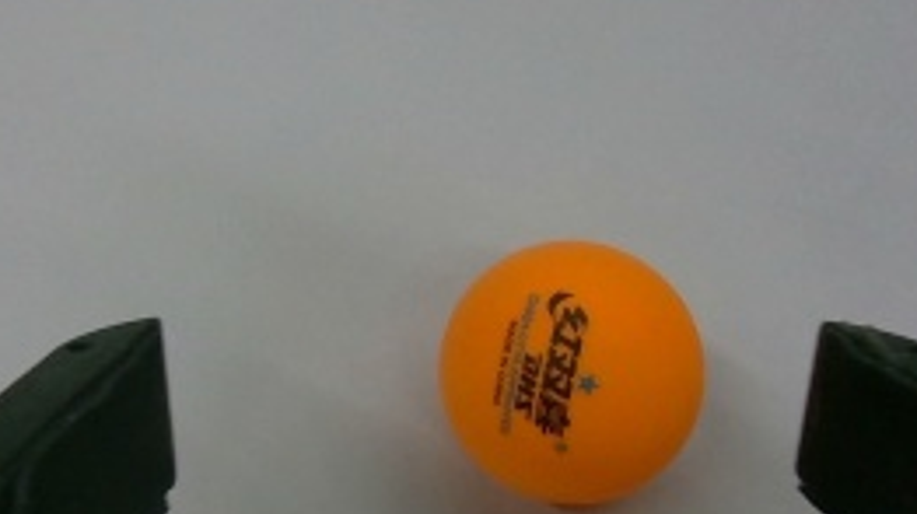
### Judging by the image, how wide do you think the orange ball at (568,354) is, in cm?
3.6 cm

